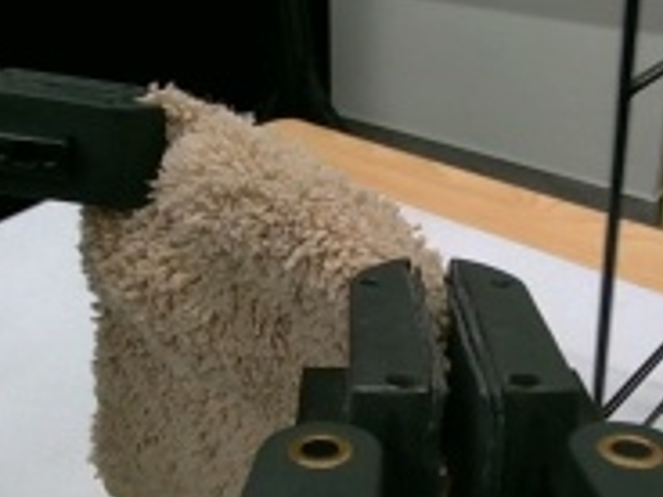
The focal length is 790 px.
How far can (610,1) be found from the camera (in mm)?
1422

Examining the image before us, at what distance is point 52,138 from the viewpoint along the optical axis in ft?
0.553

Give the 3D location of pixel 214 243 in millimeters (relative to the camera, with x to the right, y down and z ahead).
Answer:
(-23, -1, 159)

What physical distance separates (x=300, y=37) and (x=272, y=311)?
1529 millimetres

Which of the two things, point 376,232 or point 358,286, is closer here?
point 358,286

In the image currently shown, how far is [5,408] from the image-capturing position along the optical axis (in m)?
0.427

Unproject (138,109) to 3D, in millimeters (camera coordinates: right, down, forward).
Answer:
(-41, -29, 169)

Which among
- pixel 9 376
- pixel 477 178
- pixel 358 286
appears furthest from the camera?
pixel 477 178

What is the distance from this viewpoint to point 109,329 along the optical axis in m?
0.187

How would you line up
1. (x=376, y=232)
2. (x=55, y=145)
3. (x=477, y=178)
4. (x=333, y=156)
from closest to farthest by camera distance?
(x=376, y=232) → (x=55, y=145) → (x=477, y=178) → (x=333, y=156)

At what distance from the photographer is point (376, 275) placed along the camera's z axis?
112 millimetres

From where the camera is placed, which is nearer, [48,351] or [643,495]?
[643,495]

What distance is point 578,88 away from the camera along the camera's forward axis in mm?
1547

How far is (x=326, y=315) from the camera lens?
13.3 centimetres

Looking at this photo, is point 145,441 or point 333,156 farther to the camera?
point 333,156

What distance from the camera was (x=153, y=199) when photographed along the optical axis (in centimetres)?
17.3

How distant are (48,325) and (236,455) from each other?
1.153 ft

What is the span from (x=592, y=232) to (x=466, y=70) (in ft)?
4.057

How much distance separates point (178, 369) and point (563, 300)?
0.324m

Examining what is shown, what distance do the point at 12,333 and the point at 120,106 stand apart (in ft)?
1.183

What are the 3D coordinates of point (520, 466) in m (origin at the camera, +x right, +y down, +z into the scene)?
(0.019, 0.022, 0.077)

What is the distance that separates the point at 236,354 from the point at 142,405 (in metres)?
0.039

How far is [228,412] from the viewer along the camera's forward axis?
16.8cm
